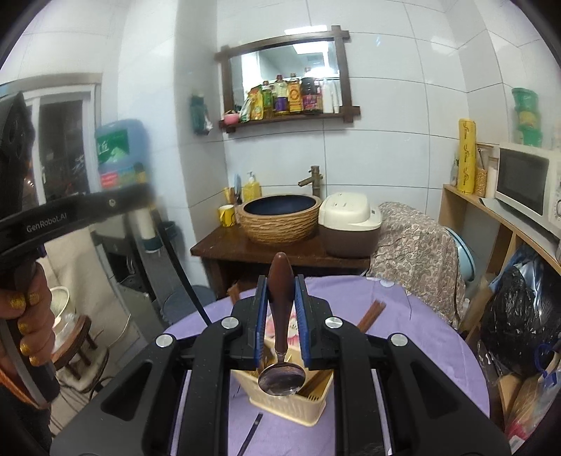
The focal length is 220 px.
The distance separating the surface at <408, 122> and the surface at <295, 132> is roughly 621 mm.
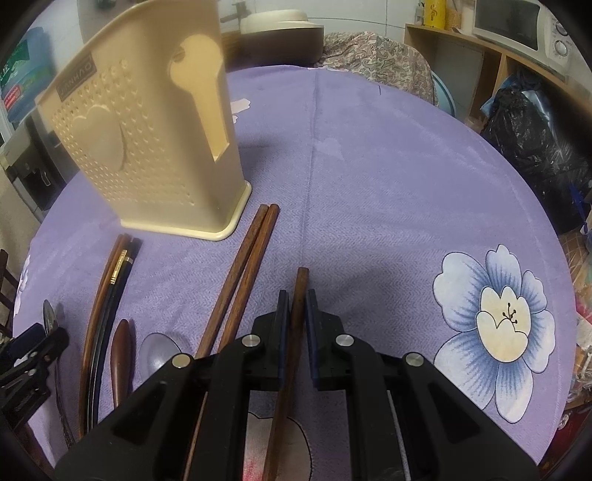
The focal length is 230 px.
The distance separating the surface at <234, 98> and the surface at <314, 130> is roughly 203 mm.
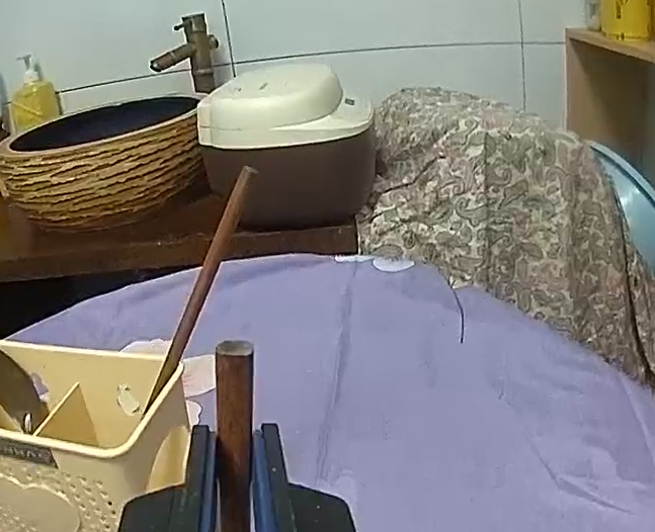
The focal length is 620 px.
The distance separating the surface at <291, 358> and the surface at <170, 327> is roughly 139 mm.
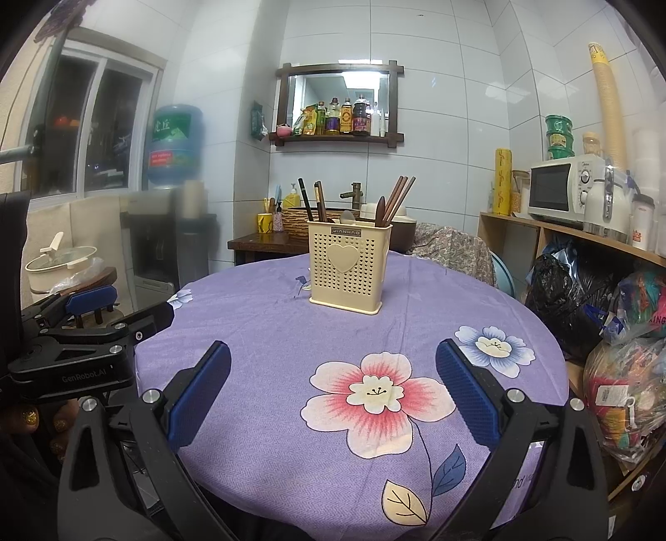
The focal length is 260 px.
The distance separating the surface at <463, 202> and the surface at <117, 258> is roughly 1868 mm.
